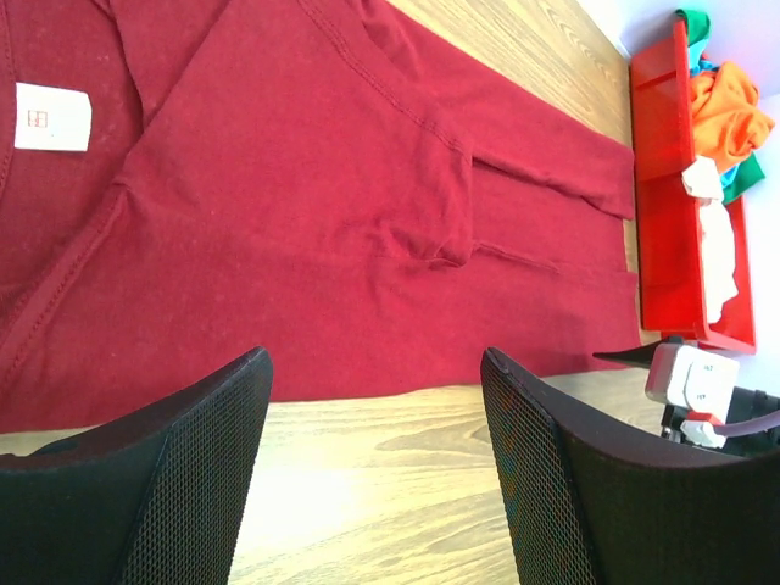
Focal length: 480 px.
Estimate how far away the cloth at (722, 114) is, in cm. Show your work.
Real span ≈ 13.7 cm
Endpoints: (701, 73), (745, 157)
Span in pixels = √((745 − 701)² + (157 − 73)²) = 95 px
Distance = focal length × real span / span in pixels = 480 × 13.7 / 95 = 69.2 cm
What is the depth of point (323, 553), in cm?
26.6
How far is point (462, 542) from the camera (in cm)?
34.7
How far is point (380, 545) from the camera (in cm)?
29.5
